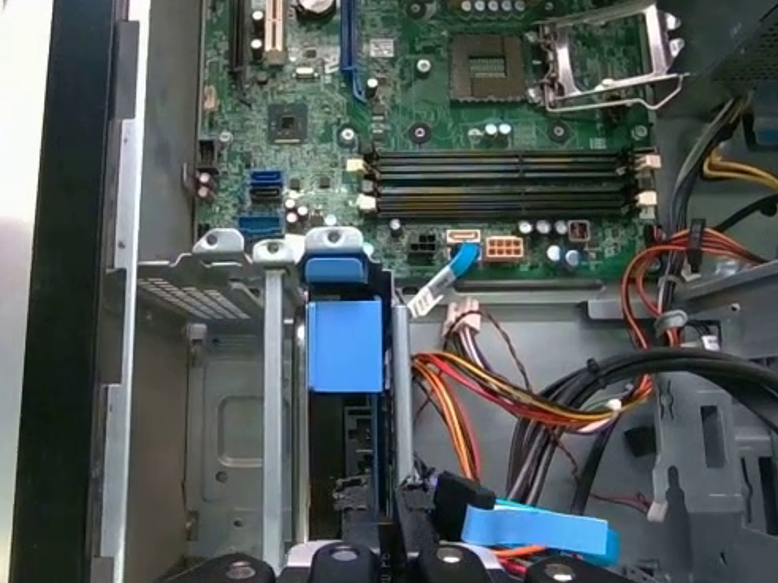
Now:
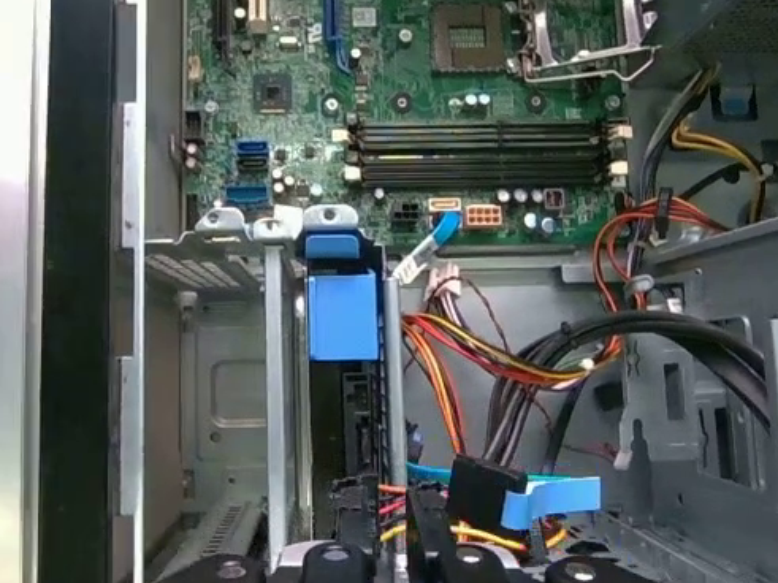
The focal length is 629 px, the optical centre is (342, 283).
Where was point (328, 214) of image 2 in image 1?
[333, 236]
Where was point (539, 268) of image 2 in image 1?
[564, 303]
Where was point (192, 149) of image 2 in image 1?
[205, 178]
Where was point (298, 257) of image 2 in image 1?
[302, 283]
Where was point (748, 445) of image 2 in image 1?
out of view
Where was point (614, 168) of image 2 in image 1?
[642, 199]
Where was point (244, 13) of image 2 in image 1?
[261, 44]
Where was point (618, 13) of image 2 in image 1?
[643, 42]
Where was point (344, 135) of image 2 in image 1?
[359, 164]
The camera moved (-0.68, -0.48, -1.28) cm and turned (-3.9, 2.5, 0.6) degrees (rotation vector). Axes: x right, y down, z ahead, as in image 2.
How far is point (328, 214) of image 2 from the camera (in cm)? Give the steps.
Same point in image 1: (333, 236)
Lens distortion: small
Without the rotation = (333, 236) rotated by (3.9, -2.5, -0.6) degrees = (305, 193)
Parallax in x = 305 - 328 = -23 px
Pixels from centre = 305 - 342 = -37 px
Depth = (focal length · move right - pixels from centre · move ahead) / parallax = (629 · (-0.68) - (-37) · (-1.28)) / (-23) = (-427.72 - 47.36) / (-23) = -475.08 / (-23) = 20.7 cm
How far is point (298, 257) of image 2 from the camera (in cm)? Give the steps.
Same point in image 1: (302, 283)
Lens distortion: small
Without the rotation = (302, 283) rotated by (3.9, -2.5, -0.6) degrees = (274, 241)
Parallax in x = 274 - 298 = -24 px
Pixels from centre = 274 - 342 = -68 px
Depth = (focal length · move right - pixels from centre · move ahead) / parallax = (629 · (-0.68) - (-68) · (-1.28)) / (-24) = (-427.72 - 87.04) / (-24) = -514.76 / (-24) = 21.4 cm
